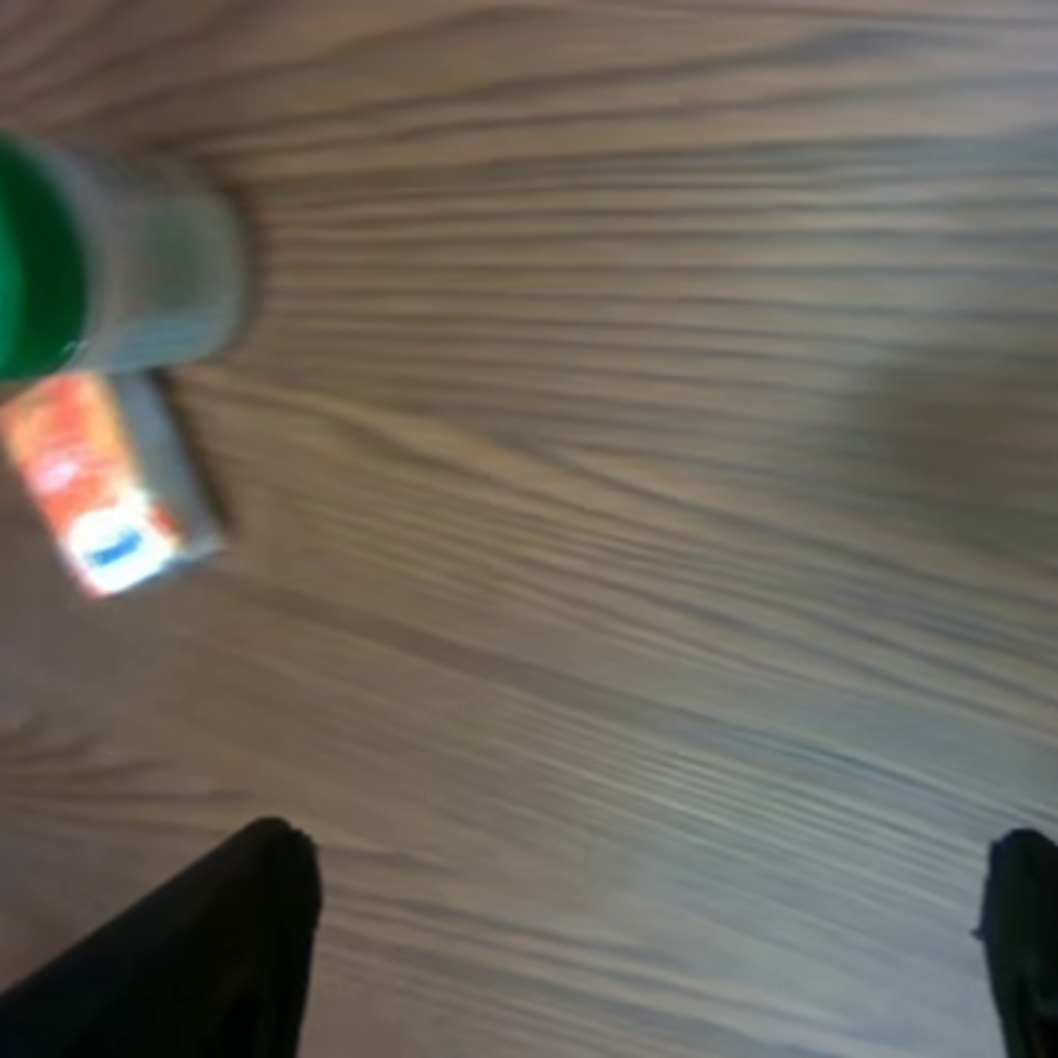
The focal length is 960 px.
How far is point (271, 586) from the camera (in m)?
0.340
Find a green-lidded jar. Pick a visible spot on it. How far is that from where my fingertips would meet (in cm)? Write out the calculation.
Where the fingertips would meet: pixel (668, 875), depth ≈ 9.5 cm
Green-lidded jar: pixel (36, 260), depth ≈ 23.8 cm
Ahead = object depth − fingertip depth = 23.8 − 9.5 = 14.3 cm
Right of the fingertips ≈ -15.9 cm
Down from the fingertips ≈ -10.2 cm
Distance = √(ahead² + right² + down²) = √(14.3² + (-15.9)² + (-10.2)²) = 23.7 cm
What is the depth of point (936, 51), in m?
0.223
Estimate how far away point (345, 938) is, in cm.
37.3
